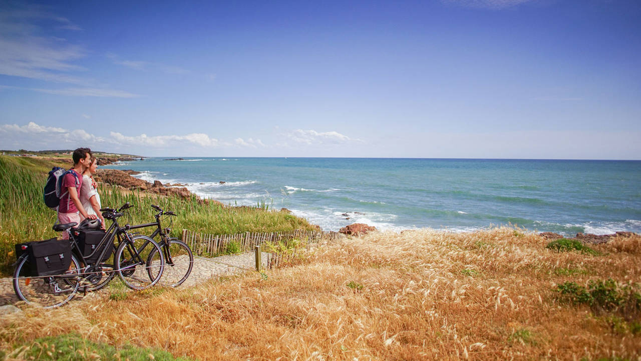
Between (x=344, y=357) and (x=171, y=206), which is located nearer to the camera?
(x=344, y=357)

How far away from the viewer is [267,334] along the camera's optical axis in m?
4.42

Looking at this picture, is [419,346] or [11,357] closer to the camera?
[11,357]

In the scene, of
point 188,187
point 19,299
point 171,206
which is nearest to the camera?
point 19,299

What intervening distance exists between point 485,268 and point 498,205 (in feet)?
88.4

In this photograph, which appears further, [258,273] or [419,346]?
[258,273]

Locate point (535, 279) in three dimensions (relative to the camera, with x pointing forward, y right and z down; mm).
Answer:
(6570, 4490, 2059)

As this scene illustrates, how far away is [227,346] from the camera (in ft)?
13.9

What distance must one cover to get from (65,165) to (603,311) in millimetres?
45301

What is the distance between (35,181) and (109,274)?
33.6ft

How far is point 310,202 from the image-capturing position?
31844 mm

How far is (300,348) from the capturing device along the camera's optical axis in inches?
156

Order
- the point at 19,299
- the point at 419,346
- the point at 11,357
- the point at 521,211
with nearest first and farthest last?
the point at 11,357
the point at 419,346
the point at 19,299
the point at 521,211

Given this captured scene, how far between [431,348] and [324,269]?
3522 millimetres

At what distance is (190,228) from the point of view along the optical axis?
10805mm

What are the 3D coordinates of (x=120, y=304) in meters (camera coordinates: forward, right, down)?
(5.18, -3.29, 2.04)

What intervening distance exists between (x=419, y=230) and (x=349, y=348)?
946 cm

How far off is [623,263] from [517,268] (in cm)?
218

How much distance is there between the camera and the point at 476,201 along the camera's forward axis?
110 feet

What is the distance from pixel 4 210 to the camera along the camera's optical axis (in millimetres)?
9953

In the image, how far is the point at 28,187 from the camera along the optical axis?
11.9 m

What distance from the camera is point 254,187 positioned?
4450 cm

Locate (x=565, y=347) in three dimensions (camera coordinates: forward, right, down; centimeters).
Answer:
(375, 292, 199)
